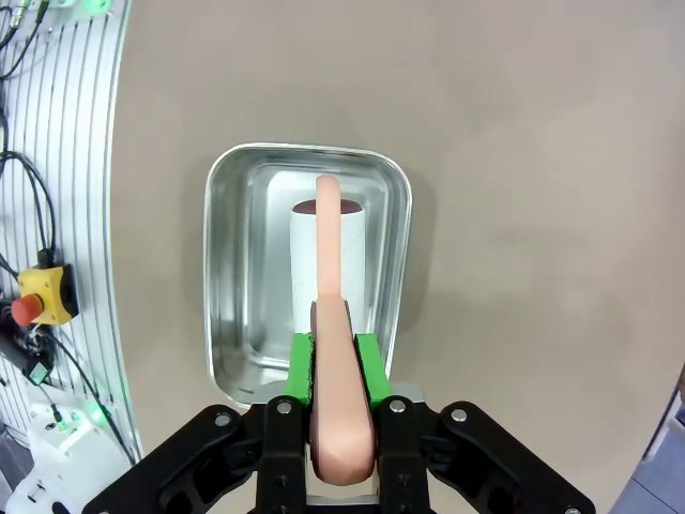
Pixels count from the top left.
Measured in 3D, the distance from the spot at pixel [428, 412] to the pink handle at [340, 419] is 1.1in.
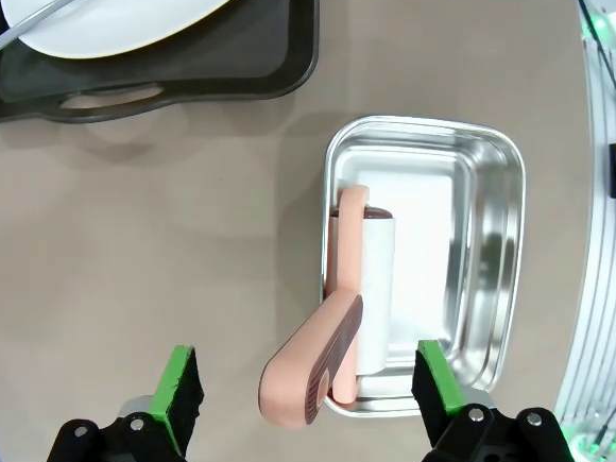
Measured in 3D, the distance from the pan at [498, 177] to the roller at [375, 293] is 4.5in.
